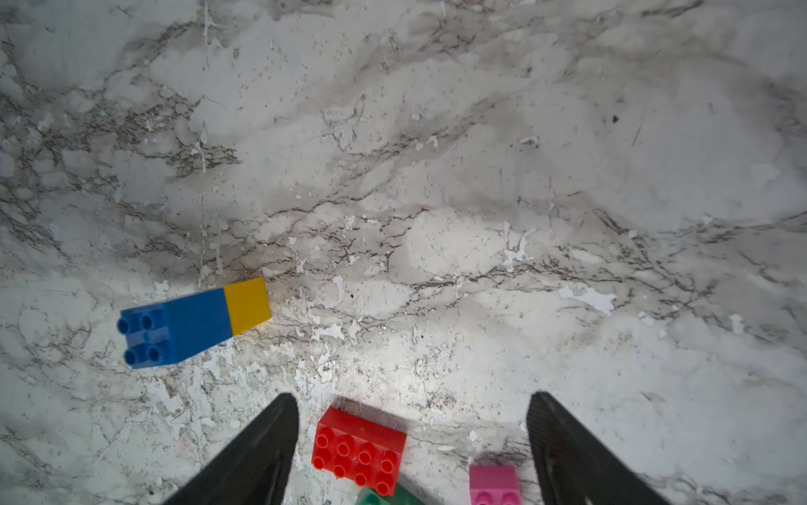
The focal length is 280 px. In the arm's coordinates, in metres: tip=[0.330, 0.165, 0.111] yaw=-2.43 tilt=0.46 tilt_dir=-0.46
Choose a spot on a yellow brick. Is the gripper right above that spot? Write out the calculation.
Yellow brick: pixel (248, 299)
Going straight down, the gripper lands at: (435, 320)
Error right in the picture ≈ -0.135 m
Error up in the picture ≈ 0.012 m
Picture right, in the arm's axes = (cos(yaw), sin(yaw)) = (cos(-2.43), sin(-2.43)) = (-0.757, -0.653)
Picture up, in the arm's axes = (-sin(yaw), cos(yaw)) = (0.653, -0.757)
Move = error right × picture right + error up × picture up = -0.135 × (-0.757, -0.653) + 0.012 × (0.653, -0.757) = (0.110, 0.079) m
Goal = tip + move = (0.330, 0.165) + (0.110, 0.079) = (0.440, 0.244) m
Length of the move = √(0.110² + 0.079²) = 0.135 m
Lined up (within 0.02 m)? 0.135 ≥ 0.02, so no
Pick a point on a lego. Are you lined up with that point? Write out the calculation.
Lego: pixel (357, 447)
Going straight down, the gripper lands at: (435, 320)
Error right in the picture ≈ -0.053 m
Error up in the picture ≈ -0.085 m
Picture right, in the arm's axes = (cos(yaw), sin(yaw)) = (cos(-2.43), sin(-2.43)) = (-0.757, -0.653)
Picture up, in the arm's axes = (-sin(yaw), cos(yaw)) = (0.653, -0.757)
Move = error right × picture right + error up × picture up = -0.053 × (-0.757, -0.653) + (-0.085) × (0.653, -0.757) = (-0.015, 0.099) m
Goal = tip + move = (0.330, 0.165) + (-0.015, 0.099) = (0.315, 0.264) m
Length of the move = √((-0.015)² + 0.099²) = 0.100 m
Lined up (within 0.02 m)? 0.100 ≥ 0.02, so no
